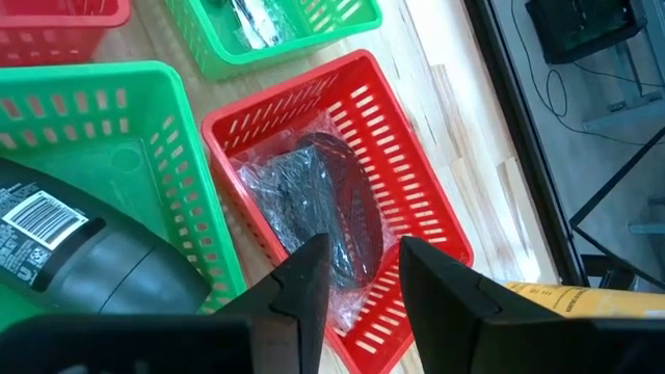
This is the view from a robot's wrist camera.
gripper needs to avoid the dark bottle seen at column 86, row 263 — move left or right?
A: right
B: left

A

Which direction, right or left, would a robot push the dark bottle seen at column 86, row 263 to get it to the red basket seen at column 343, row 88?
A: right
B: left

A

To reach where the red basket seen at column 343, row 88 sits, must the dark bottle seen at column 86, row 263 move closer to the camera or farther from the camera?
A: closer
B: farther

B

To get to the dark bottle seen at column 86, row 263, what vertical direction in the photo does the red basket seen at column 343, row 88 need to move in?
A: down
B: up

A

